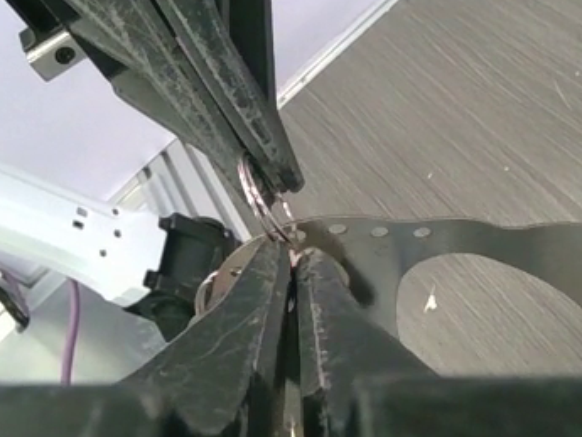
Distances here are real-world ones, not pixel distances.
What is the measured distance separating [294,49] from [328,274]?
78.4cm

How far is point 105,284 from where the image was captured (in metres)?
0.538

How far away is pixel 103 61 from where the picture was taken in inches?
8.06

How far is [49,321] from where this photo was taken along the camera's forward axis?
86.3cm

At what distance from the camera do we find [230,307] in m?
0.108

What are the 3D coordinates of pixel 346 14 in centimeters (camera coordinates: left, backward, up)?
(-6.8, -87.7, 25.0)

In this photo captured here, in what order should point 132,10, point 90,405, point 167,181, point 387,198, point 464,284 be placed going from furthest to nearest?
point 167,181 > point 387,198 > point 464,284 > point 132,10 > point 90,405

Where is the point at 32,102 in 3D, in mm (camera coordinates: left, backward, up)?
(280, -790, 127)

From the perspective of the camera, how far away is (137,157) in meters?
0.885

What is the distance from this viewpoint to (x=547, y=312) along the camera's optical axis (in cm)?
51.9

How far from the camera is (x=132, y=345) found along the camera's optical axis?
2.497ft

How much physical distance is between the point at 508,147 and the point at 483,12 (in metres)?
0.170

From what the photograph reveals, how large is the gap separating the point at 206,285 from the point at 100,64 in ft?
1.196

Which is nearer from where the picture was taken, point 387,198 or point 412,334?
point 412,334

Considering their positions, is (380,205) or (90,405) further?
(380,205)

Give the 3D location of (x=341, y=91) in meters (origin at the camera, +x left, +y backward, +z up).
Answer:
(-0.054, -0.764, 0.134)

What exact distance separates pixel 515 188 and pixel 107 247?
32.1 cm

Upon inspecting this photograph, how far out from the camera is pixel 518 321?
0.529m

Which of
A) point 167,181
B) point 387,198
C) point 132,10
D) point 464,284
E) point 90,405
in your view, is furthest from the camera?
point 167,181

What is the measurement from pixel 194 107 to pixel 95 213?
1.288ft

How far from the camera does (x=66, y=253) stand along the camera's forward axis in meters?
0.516

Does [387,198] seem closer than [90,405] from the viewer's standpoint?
No
